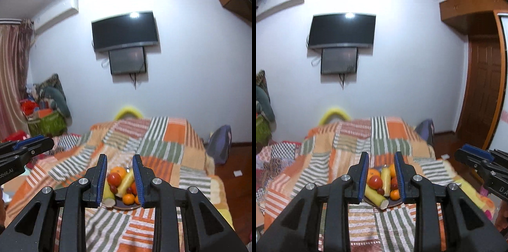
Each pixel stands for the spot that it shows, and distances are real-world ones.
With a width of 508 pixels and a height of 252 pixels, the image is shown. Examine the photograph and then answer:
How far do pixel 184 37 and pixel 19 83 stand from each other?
234.9cm

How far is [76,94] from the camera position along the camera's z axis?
1.50 metres

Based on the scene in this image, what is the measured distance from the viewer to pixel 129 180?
1.154 ft

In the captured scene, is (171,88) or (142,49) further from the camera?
(171,88)

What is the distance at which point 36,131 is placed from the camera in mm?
1326

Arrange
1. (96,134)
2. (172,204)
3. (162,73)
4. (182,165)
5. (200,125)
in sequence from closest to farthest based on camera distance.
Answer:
1. (172,204)
2. (182,165)
3. (96,134)
4. (162,73)
5. (200,125)

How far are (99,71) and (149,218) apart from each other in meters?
1.44

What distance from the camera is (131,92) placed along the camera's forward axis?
1.35 meters

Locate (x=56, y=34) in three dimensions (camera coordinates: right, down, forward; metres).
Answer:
(-0.969, -1.346, 1.179)

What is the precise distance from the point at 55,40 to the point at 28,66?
729mm

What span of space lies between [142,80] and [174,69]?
383 mm

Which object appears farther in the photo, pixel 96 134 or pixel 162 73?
pixel 162 73

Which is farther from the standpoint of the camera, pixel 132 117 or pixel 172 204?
pixel 132 117

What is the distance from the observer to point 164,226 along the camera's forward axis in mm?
41

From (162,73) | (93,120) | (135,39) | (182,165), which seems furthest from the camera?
(93,120)

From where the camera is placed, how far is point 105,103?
1.47 metres

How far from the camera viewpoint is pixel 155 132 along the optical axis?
2.139 feet

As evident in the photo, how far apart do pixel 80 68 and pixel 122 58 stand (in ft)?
1.90

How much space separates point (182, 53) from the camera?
3.391 feet

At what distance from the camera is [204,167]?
0.44 m

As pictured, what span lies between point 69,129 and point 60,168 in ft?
4.79

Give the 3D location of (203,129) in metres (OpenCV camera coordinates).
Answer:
(0.973, 0.046, 1.307)

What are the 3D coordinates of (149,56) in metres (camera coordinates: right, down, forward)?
(0.255, -0.738, 1.140)
